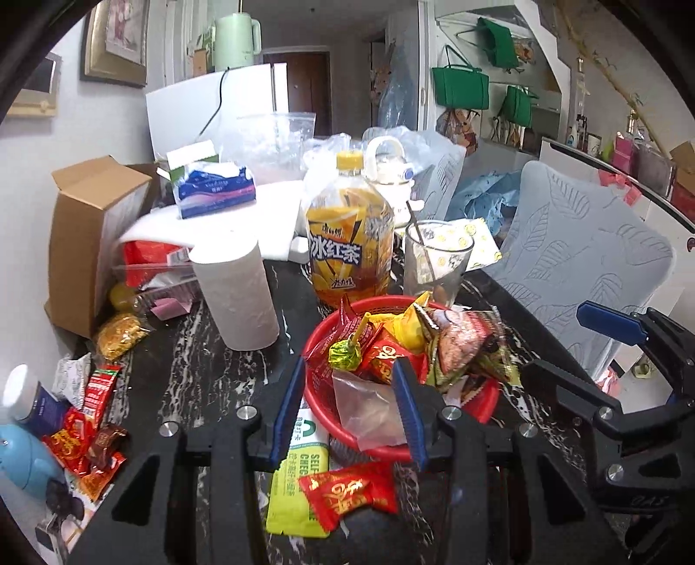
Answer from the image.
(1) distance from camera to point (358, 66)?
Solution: That's 2.269 meters.
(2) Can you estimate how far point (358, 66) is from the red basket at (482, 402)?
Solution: Straight line: 3.444 meters.
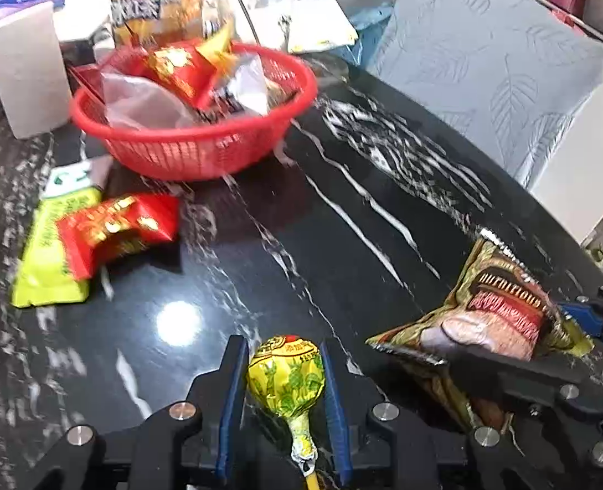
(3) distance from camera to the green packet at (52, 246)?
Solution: That's 0.166 meters.
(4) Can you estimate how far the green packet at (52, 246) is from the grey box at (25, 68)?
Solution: Straight line: 0.196 meters.
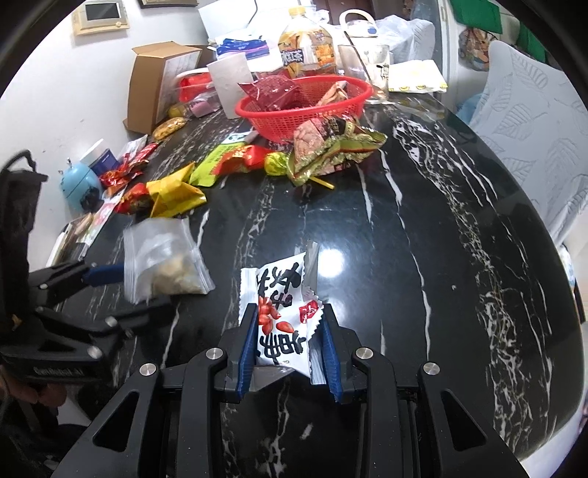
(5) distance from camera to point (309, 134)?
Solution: That's 0.177 meters.
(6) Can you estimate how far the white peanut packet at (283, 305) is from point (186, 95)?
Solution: Straight line: 0.610 meters.
